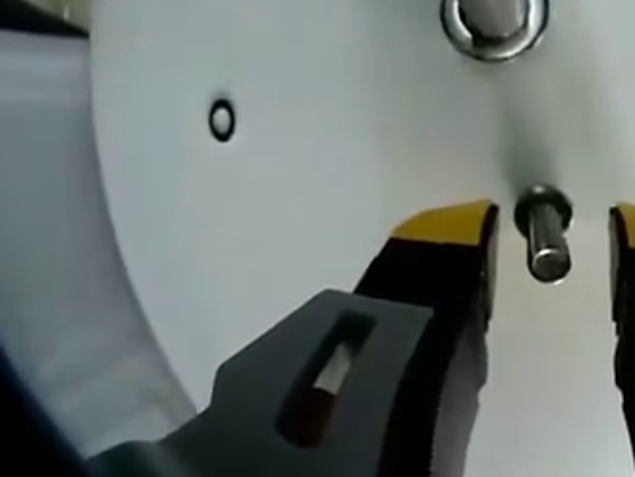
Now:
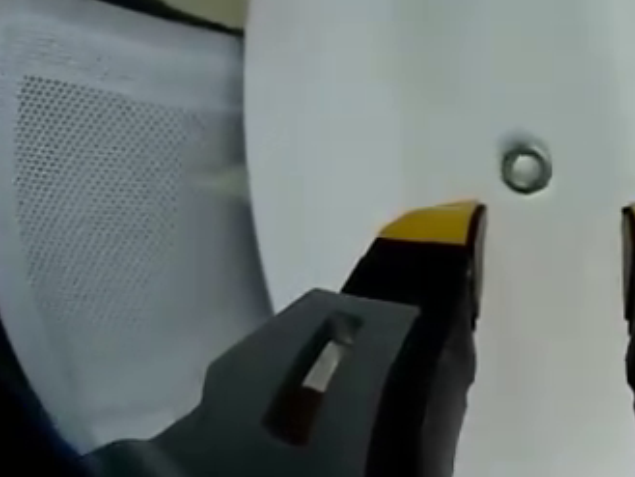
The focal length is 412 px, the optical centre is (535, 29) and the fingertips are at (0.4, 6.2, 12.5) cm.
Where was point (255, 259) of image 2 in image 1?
[116, 248]
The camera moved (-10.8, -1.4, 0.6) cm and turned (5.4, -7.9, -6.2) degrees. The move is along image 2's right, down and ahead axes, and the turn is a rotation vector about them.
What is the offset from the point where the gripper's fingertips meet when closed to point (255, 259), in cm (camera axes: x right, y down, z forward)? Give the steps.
In image 1: (116, 248)
Lens distortion: too large to triangulate
Estimated depth ≈ 14.4 cm
Right of the camera ≈ -13.8 cm
Down from the camera ≈ 11.3 cm
Offset = (right, down, depth) - fingertips = (-13.8, 11.3, 14.4) - (0.4, 6.2, 12.5) = (-14.2, 5.1, 1.9) cm
If I closed now, would that point be between the fingertips? no
